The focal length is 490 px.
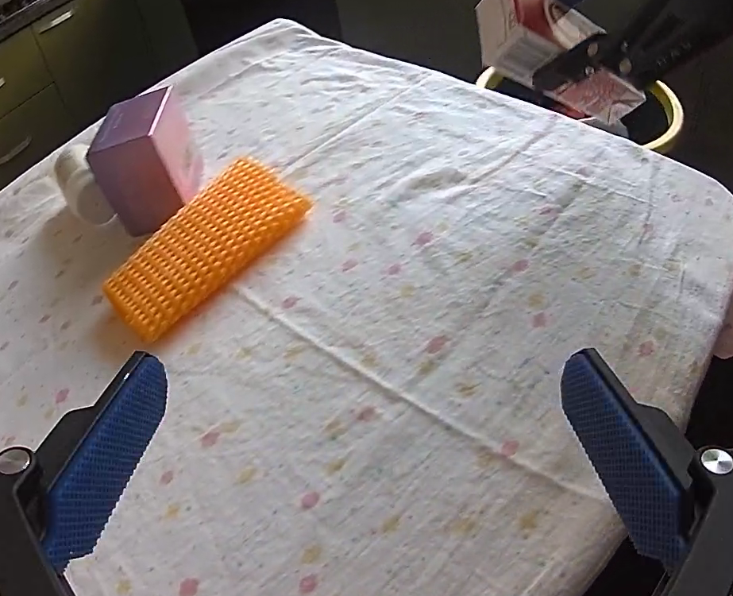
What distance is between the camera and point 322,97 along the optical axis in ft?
1.412

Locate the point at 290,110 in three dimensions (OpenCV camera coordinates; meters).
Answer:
(-0.070, -0.170, 0.422)

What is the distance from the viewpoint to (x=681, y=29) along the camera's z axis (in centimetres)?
16.2

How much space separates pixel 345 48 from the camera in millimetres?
500

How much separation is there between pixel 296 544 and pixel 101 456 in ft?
0.434

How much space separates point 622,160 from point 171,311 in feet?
1.052

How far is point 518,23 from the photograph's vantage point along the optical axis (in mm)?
220

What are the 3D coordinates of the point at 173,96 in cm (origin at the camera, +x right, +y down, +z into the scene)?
(-14.8, -14.9, 32.8)

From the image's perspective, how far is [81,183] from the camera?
326 millimetres

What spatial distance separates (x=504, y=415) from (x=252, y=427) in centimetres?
12.0

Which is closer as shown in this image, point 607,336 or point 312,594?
point 312,594

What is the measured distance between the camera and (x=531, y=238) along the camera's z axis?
0.918 feet

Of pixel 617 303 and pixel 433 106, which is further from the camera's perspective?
pixel 433 106

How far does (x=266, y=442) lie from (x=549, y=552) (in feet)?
0.451

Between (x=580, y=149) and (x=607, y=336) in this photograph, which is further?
(x=580, y=149)

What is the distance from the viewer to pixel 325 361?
0.250m

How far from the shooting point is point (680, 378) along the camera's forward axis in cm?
20.6

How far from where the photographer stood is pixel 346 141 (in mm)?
374

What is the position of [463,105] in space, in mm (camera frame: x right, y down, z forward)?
(83, -161, 386)

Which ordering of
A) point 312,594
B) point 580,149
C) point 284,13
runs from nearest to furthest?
point 312,594, point 580,149, point 284,13

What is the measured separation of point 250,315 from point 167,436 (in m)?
0.085

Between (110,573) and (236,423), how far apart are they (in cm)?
10.4

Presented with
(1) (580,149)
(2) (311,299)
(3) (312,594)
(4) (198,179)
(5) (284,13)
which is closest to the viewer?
(3) (312,594)
